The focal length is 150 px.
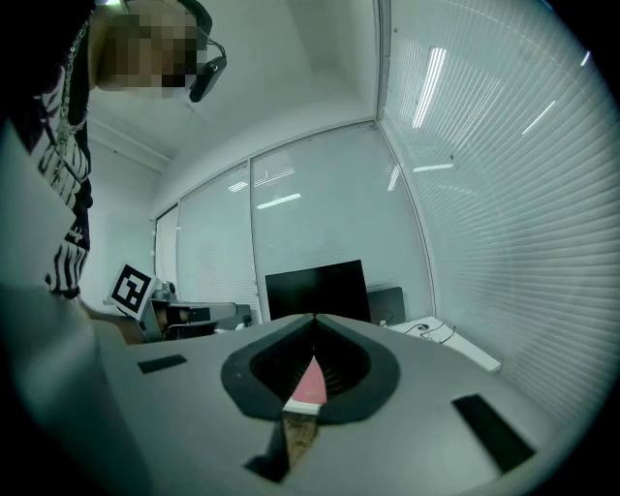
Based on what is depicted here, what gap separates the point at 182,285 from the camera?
140.0 centimetres

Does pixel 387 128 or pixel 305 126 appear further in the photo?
pixel 305 126

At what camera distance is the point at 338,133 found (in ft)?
3.583

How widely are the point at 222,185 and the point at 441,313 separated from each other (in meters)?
2.196

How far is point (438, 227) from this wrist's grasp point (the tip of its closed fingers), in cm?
91.1

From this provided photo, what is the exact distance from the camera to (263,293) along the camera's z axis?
43.19 inches

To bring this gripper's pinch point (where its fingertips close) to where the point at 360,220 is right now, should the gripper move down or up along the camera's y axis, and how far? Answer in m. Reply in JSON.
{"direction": "up", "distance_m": 0.230}

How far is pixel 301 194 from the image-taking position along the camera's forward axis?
3.634 feet

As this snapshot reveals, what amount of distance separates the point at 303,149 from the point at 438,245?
1.259m

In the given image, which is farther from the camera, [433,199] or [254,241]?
[254,241]

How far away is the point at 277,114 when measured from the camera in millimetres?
1299

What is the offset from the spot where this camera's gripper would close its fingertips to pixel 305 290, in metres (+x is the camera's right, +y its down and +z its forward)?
(-0.036, 0.206, 0.733)

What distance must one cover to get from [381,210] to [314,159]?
27.03 inches

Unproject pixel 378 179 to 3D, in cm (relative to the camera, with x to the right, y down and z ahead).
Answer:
(47.6, -48.5, 96.4)

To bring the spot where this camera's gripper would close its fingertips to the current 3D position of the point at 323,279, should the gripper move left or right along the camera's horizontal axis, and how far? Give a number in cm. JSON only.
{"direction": "right", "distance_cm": 6.5}

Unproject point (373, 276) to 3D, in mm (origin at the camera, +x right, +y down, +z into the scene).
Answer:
(397, 200, 911)

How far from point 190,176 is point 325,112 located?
1.926m

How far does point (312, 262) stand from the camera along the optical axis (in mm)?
1028

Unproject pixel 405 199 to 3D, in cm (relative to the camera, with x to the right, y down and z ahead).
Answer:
(64.5, -32.9, 90.0)

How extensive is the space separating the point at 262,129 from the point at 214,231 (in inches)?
48.13

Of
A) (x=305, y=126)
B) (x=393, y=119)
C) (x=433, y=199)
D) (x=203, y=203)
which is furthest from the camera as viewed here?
(x=203, y=203)

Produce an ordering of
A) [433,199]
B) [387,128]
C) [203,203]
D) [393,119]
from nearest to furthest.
[433,199]
[393,119]
[387,128]
[203,203]

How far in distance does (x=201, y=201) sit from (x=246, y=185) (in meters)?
0.718

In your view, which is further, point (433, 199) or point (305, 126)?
point (305, 126)

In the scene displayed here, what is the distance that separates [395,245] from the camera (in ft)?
2.926

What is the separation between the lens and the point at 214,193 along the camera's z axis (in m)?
1.393

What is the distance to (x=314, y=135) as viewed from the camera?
114.6cm
